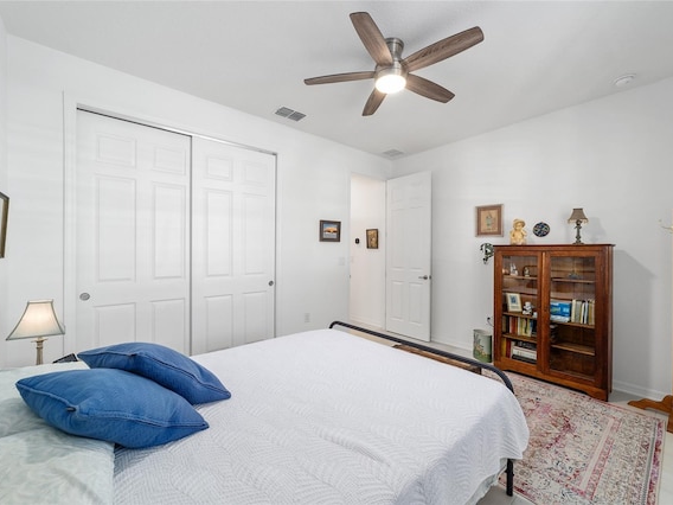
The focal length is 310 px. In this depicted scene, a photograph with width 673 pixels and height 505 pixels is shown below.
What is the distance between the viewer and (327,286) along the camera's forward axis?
4.10 meters

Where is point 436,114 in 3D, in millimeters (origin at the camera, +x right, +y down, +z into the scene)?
(1057, -1443, 3211)

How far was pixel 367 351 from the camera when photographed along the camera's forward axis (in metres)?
2.01

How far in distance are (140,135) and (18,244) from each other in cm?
121

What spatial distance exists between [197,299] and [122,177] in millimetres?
1240

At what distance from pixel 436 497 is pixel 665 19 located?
9.60ft

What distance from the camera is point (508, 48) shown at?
2.13 m

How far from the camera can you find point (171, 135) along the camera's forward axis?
297cm

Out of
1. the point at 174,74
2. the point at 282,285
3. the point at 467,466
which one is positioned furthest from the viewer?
the point at 282,285

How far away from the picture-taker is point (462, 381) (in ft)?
5.05

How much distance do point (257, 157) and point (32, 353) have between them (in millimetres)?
2507

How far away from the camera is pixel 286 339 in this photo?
7.43ft

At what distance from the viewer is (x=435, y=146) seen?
4.17 metres

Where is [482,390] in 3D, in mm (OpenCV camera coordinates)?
(695, 653, 1439)

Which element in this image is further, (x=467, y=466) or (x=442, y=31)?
(x=442, y=31)

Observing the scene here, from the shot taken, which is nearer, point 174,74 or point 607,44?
point 607,44

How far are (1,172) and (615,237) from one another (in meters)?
4.74

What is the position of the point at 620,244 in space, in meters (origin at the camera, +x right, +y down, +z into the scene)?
(2.59, -0.07, 2.71)

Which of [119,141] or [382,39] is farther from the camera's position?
[119,141]

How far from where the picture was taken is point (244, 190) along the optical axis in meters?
3.42

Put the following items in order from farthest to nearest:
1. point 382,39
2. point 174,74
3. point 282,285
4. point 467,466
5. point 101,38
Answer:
point 282,285
point 174,74
point 101,38
point 382,39
point 467,466

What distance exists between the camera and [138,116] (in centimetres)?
273

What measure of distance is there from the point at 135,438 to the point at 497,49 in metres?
2.90
